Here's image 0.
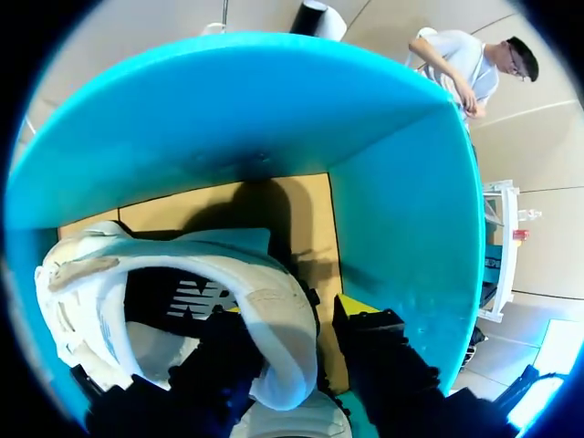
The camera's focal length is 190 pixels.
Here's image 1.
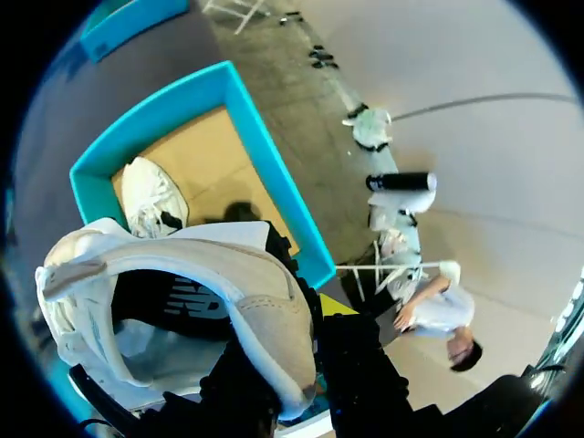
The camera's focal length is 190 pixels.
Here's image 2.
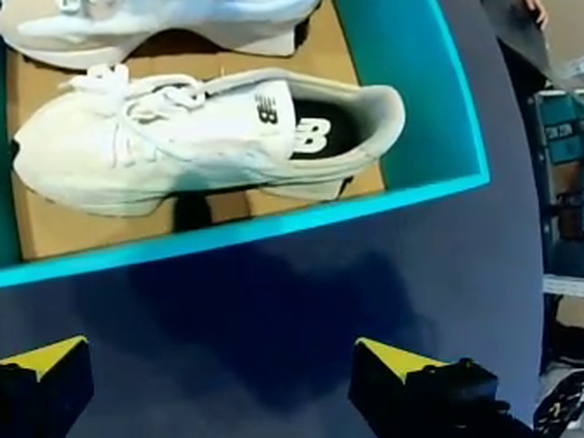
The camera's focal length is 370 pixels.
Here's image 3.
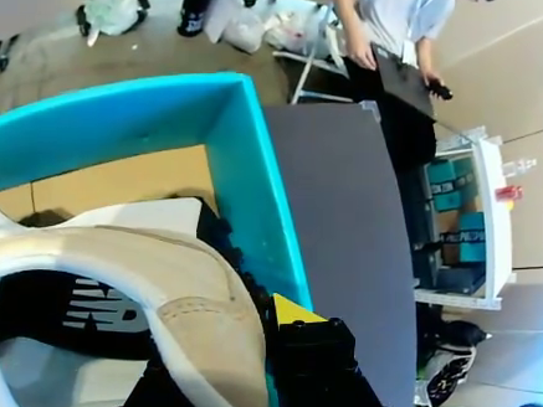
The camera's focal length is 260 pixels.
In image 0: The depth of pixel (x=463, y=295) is 62 mm.
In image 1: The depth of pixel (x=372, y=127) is 1141 mm.
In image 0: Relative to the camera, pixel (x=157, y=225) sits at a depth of 132 mm.
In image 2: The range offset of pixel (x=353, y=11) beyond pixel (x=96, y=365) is 66 mm.
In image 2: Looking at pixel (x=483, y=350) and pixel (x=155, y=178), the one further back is pixel (x=483, y=350).
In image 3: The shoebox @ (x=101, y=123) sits 158 mm from the camera.
